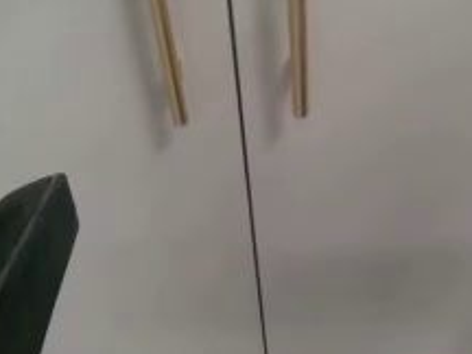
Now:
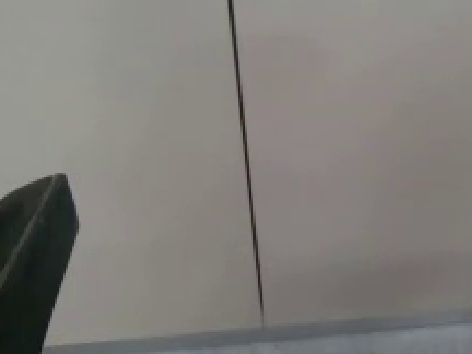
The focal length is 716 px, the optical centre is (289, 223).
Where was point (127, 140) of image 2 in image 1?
[163, 272]
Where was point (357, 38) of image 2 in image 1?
[351, 201]
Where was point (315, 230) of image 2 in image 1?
[316, 329]
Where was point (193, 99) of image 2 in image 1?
[218, 244]
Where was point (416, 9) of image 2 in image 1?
[398, 181]
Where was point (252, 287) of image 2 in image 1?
out of view
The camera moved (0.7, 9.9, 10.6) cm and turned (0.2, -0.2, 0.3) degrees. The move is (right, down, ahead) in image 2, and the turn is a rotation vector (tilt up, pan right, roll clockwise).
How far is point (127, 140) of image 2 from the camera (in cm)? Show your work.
In image 1: (163, 272)
Lens distortion: small
Without the rotation = (163, 272) rotated by (-0.2, 0.2, -0.3) degrees = (166, 275)
Shift in y = 275 - 140 = 135 px
Pixels from centre = 275 - 223 = 52 px
Depth = (focal length * move down - pixels from centre * move ahead) / shift = (716 * 9.9 - 52 * 10.6) / 135 = (7088.4 - 551.2) / 135 = 6537.2 / 135 = 48.4 cm
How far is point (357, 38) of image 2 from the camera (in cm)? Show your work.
In image 1: (351, 201)
Lens distortion: small
Without the rotation = (351, 201) rotated by (-0.2, 0.2, -0.3) degrees = (353, 203)
Shift in y = 203 - 38 = 165 px
Pixels from centre = 203 - 223 = -20 px
Depth = (focal length * move down - pixels from centre * move ahead) / shift = (716 * 9.9 - (-20) * 10.6) / 165 = (7088.4 - (-212)) / 165 = 7300.4 / 165 = 44.2 cm
